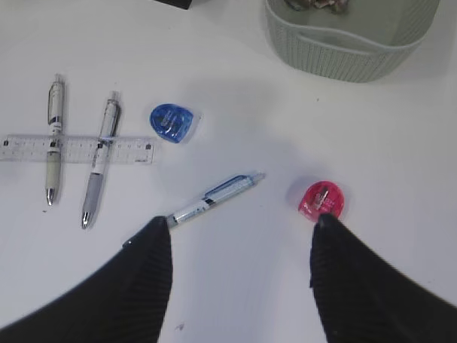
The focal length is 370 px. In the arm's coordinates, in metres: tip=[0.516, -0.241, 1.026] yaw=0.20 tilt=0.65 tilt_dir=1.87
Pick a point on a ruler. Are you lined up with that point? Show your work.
Ruler: at (17, 147)
Going straight down, the gripper lands at: (252, 230)
Gap right in the image ≈ -0.247 m
Gap up in the image ≈ 0.089 m
Image right, in the arm's axes = (cos(yaw), sin(yaw)) = (cos(0.20), sin(0.20)) = (0.980, 0.199)
Image up, in the arm's axes = (-sin(yaw), cos(yaw)) = (-0.199, 0.980)
Move = gap right · image right + gap up · image up = -0.247 · (0.980, 0.199) + 0.089 · (-0.199, 0.980) = (-0.260, 0.038) m
Target = tip + move = (0.516, -0.241) + (-0.260, 0.038) = (0.256, -0.203) m
Distance to move = √((-0.260)² + 0.038²) = 0.263 m
Lined up (within 0.02 m)? 0.263 ≥ 0.02, so no
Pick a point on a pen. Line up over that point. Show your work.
Pen: at (113, 109)
Going straight down, the gripper lands at: (252, 230)
Gap right in the image ≈ -0.148 m
Gap up in the image ≈ 0.128 m
Image right, in the arm's axes = (cos(yaw), sin(yaw)) = (cos(0.20), sin(0.20)) = (0.980, 0.199)
Image up, in the arm's axes = (-sin(yaw), cos(yaw)) = (-0.199, 0.980)
Move = gap right · image right + gap up · image up = -0.148 · (0.980, 0.199) + 0.128 · (-0.199, 0.980) = (-0.171, 0.096) m
Target = tip + move = (0.516, -0.241) + (-0.171, 0.096) = (0.345, -0.145) m
Distance to move = √((-0.171)² + 0.096²) = 0.196 m
Lined up before the move (within 0.02 m)? 0.196 ≥ 0.02, so no
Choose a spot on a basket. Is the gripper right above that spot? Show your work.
Basket: at (357, 45)
Going straight down, the gripper lands at: (252, 230)
Gap right in the image ≈ 0.093 m
Gap up in the image ≈ 0.154 m
Image right, in the arm's axes = (cos(yaw), sin(yaw)) = (cos(0.20), sin(0.20)) = (0.980, 0.199)
Image up, in the arm's axes = (-sin(yaw), cos(yaw)) = (-0.199, 0.980)
Move = gap right · image right + gap up · image up = 0.093 · (0.980, 0.199) + 0.154 · (-0.199, 0.980) = (0.060, 0.169) m
Target = tip + move = (0.516, -0.241) + (0.060, 0.169) = (0.576, -0.072) m
Distance to move = √(0.060² + 0.169²) = 0.179 m
Lined up (within 0.02 m)? 0.179 ≥ 0.02, so no
